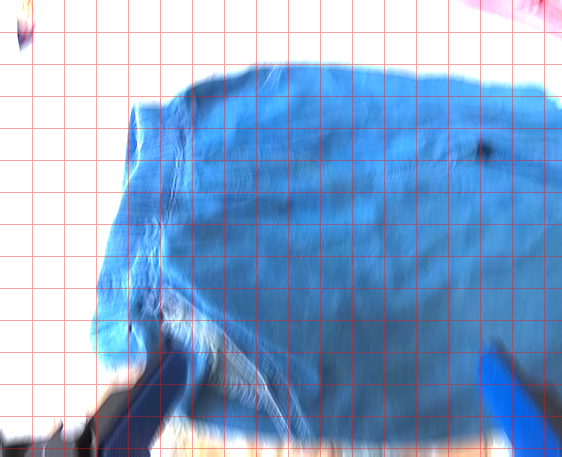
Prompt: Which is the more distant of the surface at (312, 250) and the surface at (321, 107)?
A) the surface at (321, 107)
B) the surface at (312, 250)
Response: A

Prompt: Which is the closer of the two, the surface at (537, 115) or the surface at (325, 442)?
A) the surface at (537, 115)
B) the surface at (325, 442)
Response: B

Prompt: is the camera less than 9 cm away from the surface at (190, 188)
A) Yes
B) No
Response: B

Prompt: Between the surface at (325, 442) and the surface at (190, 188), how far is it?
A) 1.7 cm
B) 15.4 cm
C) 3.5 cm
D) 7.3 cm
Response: B

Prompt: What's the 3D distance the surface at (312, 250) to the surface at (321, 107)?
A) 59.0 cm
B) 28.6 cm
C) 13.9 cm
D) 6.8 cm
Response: C

